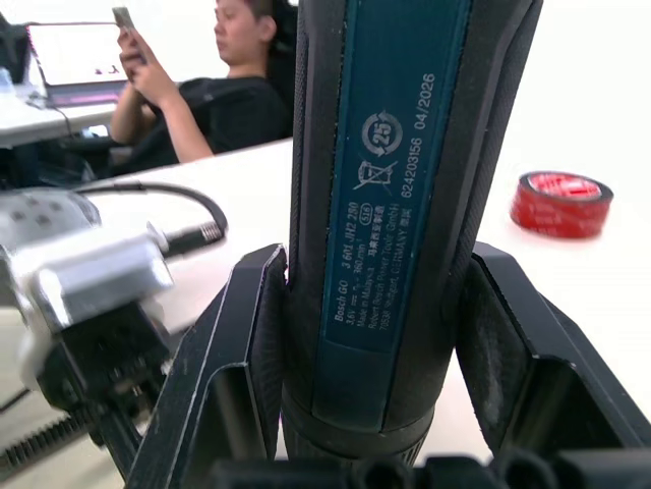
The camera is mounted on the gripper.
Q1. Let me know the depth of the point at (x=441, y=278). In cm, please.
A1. 6.7 cm

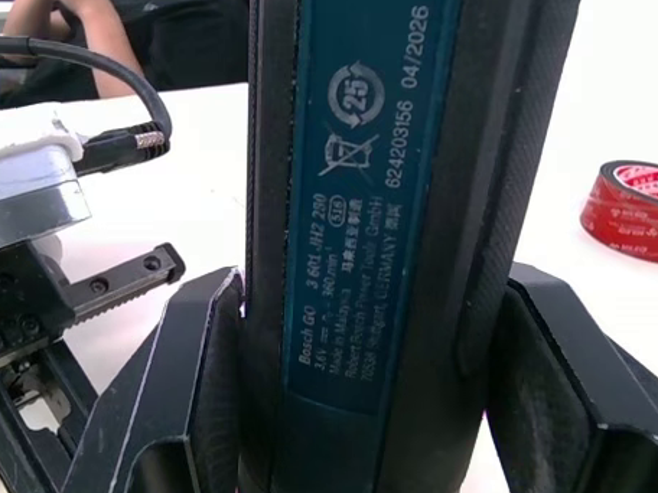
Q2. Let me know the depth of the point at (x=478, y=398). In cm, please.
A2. 7.8 cm

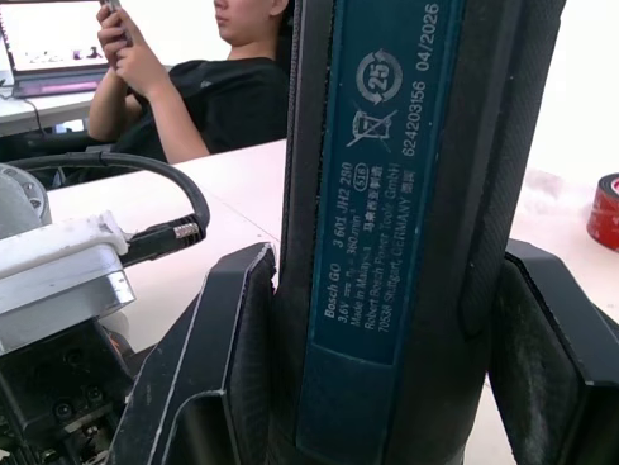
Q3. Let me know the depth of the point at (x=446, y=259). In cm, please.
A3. 6.5 cm

